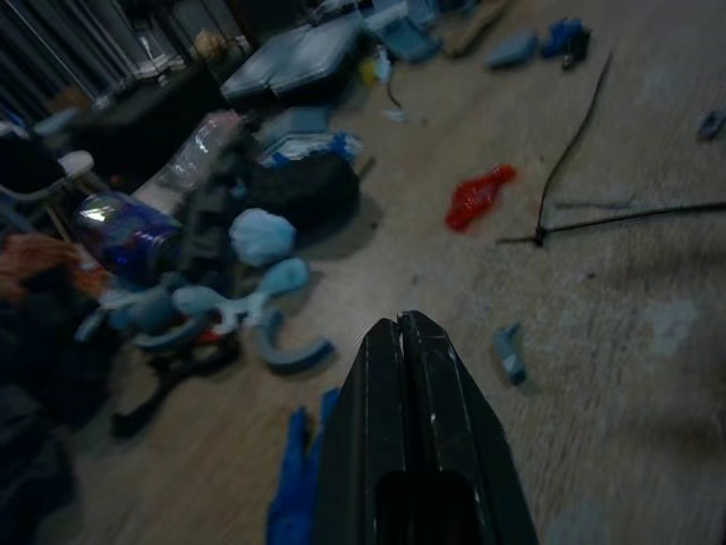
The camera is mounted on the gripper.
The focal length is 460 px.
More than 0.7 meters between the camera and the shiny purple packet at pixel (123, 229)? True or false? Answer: False
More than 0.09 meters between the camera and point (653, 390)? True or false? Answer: True
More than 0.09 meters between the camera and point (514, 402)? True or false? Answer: True
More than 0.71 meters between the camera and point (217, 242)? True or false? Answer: False
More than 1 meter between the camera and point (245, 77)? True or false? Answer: False
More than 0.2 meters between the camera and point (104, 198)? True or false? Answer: True
